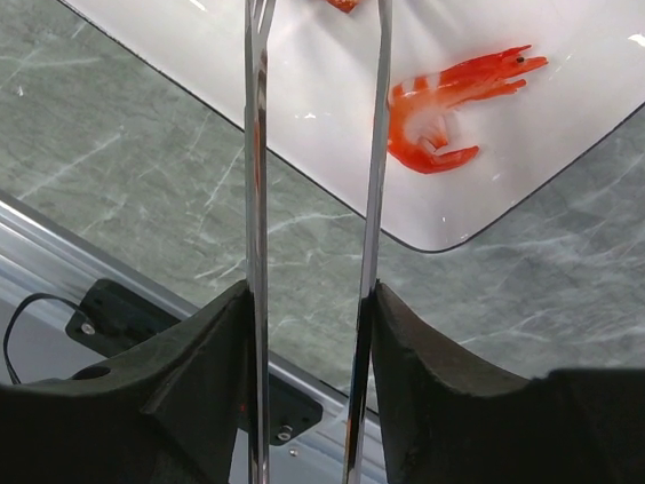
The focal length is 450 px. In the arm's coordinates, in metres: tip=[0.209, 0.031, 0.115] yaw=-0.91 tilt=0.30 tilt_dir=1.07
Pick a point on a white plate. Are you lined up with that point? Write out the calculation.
White plate: pixel (547, 134)
Where the gripper would land: (337, 180)
Gap right in the image ≈ 0.089 m
Gap up in the image ≈ 0.027 m
Image right, in the arm's axes = (cos(yaw), sin(yaw)) = (cos(-0.91), sin(-0.91)) = (0.614, -0.790)
Image up, in the arm's axes = (-sin(yaw), cos(yaw)) = (0.790, 0.614)
Move = gap right × image right + gap up × image up = 0.089 × (0.614, -0.790) + 0.027 × (0.790, 0.614) = (0.076, -0.054) m
New position = tip + move = (0.209, 0.031) + (0.076, -0.054) = (0.285, -0.023) m
Length of the move = √(0.076² + (-0.054)²) = 0.093 m
Lined up (within 0.02 m)? 0.093 ≥ 0.02, so no
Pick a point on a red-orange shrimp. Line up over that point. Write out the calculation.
Red-orange shrimp: pixel (419, 103)
Where the gripper would land: (337, 180)
Gap right in the image ≈ 0.035 m
Gap up in the image ≈ 0.036 m
Image right, in the arm's axes = (cos(yaw), sin(yaw)) = (cos(-0.91), sin(-0.91)) = (0.614, -0.790)
Image up, in the arm's axes = (-sin(yaw), cos(yaw)) = (0.790, 0.614)
Move = gap right × image right + gap up × image up = 0.035 × (0.614, -0.790) + 0.036 × (0.790, 0.614) = (0.050, -0.006) m
New position = tip + move = (0.209, 0.031) + (0.050, -0.006) = (0.259, 0.025) m
Length of the move = √(0.050² + (-0.006)²) = 0.050 m
Lined up already (within 0.02 m)? 0.050 ≥ 0.02, so no
